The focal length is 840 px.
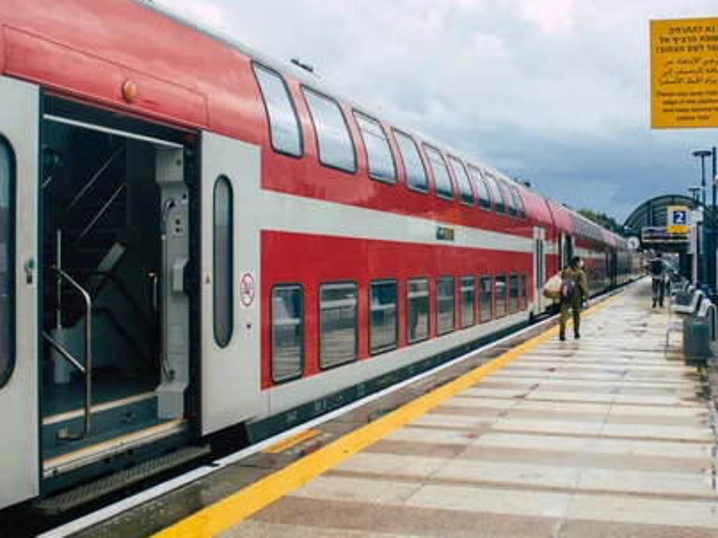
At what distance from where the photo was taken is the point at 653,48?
778 cm

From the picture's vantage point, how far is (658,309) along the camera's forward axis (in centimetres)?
2707

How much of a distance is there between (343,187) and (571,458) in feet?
12.1

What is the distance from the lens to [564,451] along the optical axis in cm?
703

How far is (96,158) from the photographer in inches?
296

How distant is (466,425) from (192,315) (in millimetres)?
3092

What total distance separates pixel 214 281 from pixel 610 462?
11.3 feet

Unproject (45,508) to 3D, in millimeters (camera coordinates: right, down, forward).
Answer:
(-1789, 1369, 4954)

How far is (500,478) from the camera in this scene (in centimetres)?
622

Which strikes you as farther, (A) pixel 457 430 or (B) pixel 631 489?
(A) pixel 457 430

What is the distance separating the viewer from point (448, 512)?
5.43 m

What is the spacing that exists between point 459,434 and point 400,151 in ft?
14.7

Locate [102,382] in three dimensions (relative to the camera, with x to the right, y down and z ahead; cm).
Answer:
(-215, 95, 722)

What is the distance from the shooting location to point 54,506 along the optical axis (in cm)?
498

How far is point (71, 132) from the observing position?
7.41 meters

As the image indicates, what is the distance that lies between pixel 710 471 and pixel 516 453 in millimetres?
1511

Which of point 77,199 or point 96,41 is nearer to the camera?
point 96,41

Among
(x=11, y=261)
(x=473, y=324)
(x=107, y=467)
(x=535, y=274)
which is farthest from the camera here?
(x=535, y=274)

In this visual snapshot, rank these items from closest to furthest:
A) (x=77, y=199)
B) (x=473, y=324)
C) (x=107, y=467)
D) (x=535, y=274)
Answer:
(x=107, y=467)
(x=77, y=199)
(x=473, y=324)
(x=535, y=274)

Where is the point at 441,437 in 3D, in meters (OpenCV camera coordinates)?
(0.74, 1.51, 7.54)

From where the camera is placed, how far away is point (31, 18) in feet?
15.8

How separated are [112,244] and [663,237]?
3253 centimetres
